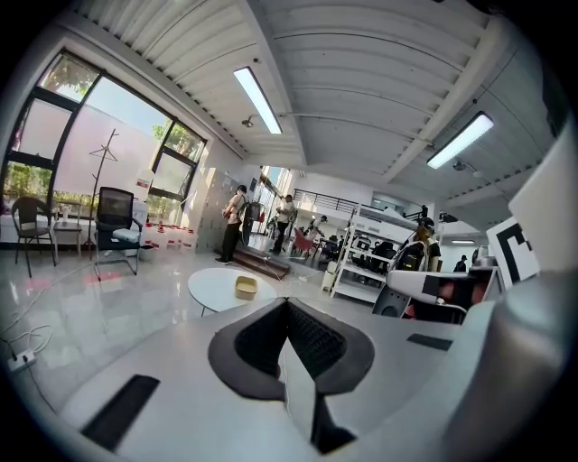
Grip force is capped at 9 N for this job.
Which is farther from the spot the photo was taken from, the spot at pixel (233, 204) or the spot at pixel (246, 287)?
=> The spot at pixel (233, 204)
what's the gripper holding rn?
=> Nothing, it looks empty
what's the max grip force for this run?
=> 9 N
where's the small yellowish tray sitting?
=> It's on top of the round white table.
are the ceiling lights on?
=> Yes, they're lit
